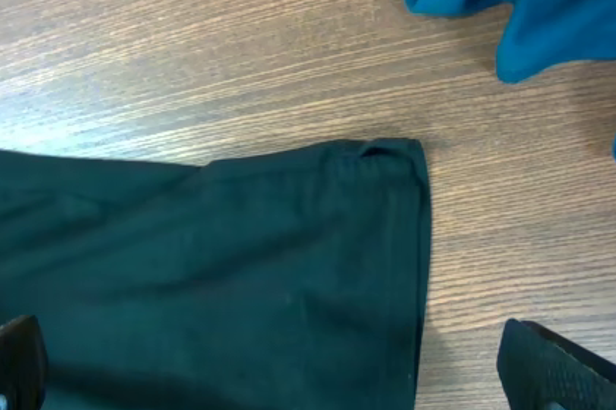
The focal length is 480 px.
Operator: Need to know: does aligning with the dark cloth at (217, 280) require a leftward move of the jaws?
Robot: yes
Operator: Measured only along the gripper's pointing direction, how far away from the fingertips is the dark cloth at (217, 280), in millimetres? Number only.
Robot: 162
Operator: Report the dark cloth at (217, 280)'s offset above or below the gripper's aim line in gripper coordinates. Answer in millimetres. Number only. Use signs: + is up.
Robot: -112
